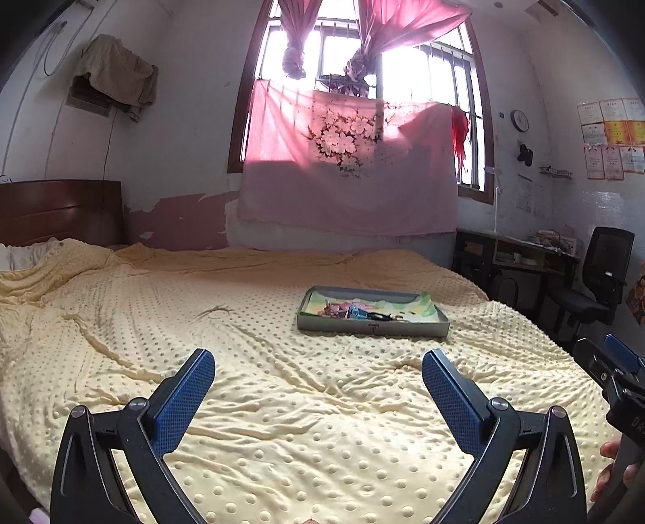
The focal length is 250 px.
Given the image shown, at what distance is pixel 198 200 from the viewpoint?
1.374 metres

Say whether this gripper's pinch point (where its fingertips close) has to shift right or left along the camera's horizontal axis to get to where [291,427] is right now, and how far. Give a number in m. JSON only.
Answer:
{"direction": "left", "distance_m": 0.031}

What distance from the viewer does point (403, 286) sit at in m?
0.919

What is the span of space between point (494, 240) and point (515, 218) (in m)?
0.701

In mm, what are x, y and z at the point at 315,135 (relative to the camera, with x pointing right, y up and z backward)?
(-24, 868, -1298)

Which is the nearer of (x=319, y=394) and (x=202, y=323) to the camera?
(x=319, y=394)

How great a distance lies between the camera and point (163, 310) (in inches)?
21.28

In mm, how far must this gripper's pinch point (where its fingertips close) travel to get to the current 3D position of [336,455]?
160

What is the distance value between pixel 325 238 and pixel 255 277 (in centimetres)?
55.6

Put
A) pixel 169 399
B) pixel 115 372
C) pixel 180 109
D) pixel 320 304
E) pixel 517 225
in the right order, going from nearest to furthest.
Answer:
pixel 169 399
pixel 115 372
pixel 320 304
pixel 180 109
pixel 517 225

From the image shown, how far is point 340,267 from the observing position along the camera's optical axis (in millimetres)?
1301

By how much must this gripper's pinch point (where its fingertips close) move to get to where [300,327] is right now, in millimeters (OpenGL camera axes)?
(-40, -66, -400)

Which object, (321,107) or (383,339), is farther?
(321,107)

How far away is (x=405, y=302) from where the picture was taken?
73.2cm

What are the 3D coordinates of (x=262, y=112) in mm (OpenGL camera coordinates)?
(-353, 1049, -1255)

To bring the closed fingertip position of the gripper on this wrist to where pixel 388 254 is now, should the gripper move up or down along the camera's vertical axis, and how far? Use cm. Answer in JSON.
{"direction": "up", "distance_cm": 17.7}

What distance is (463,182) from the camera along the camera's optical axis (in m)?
1.427

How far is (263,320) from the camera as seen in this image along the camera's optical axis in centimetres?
54.1

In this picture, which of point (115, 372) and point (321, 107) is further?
point (321, 107)

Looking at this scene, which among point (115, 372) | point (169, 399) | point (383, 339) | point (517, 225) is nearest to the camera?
point (169, 399)

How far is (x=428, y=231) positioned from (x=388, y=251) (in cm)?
34.2

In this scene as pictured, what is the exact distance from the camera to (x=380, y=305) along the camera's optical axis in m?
0.702

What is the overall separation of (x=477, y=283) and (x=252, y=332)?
1268 mm

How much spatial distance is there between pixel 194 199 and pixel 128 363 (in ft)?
4.412

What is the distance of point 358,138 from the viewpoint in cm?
129.9

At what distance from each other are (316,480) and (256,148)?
1.542m

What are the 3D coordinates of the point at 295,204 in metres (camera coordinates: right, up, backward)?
(-0.137, 0.441, -1.381)
